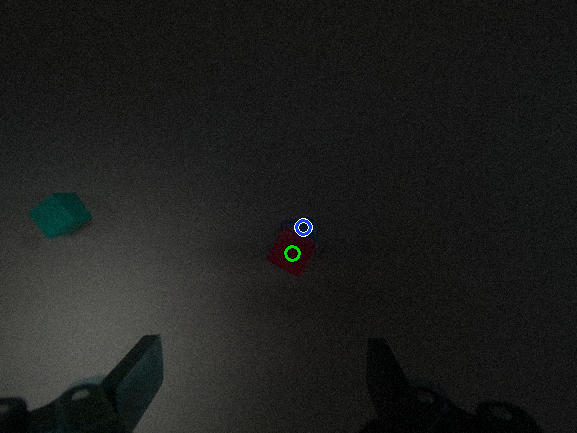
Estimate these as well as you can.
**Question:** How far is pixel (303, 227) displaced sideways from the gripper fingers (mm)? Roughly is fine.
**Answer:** right by 32 mm

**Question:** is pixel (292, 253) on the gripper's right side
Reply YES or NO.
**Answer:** YES

